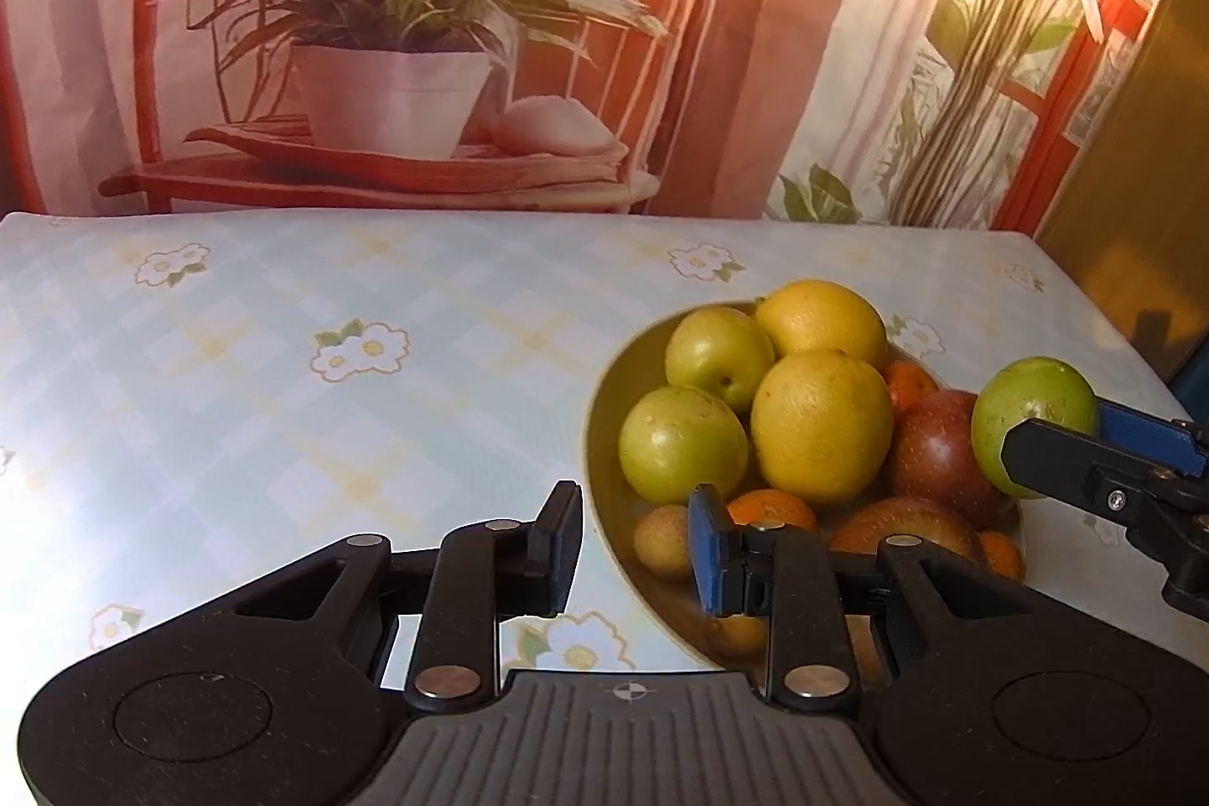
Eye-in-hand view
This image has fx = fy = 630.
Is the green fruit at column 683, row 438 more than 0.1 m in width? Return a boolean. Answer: false
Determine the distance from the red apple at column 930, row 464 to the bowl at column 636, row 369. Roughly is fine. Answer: Just about 0.12 m.
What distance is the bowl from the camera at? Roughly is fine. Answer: Approximately 0.25 m.
